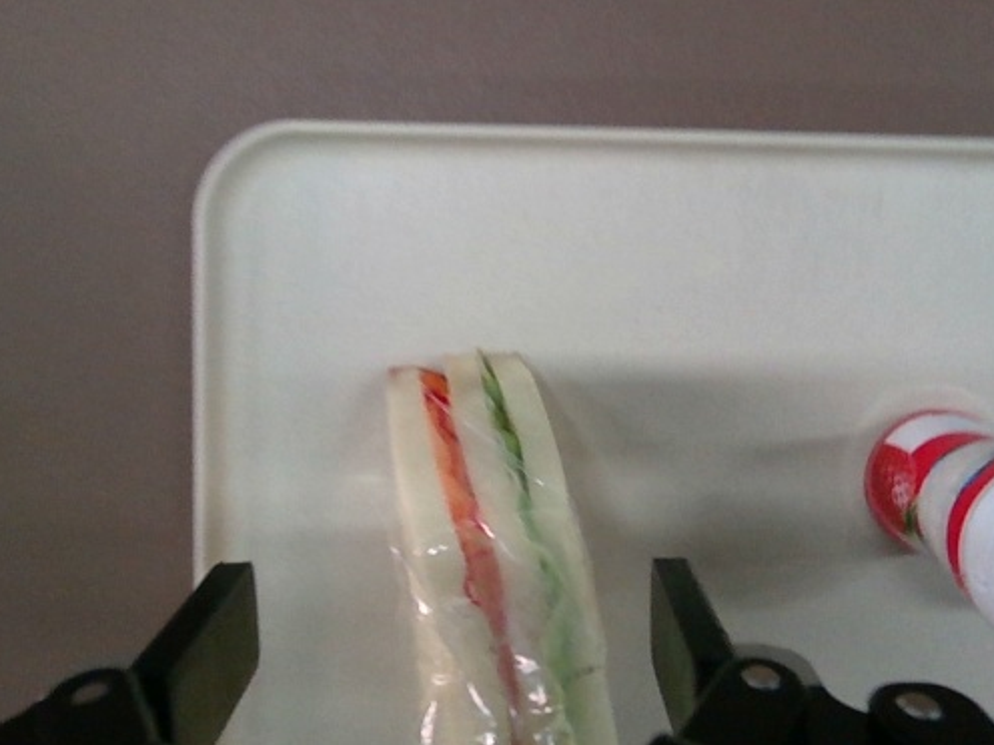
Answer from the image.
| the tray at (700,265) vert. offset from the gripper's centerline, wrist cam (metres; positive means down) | -0.045 |
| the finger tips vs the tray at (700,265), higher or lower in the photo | lower |
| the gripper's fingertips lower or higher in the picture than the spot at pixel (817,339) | lower |
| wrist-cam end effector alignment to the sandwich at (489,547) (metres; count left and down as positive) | [-0.008, 0.024] |
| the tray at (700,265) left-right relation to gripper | right |
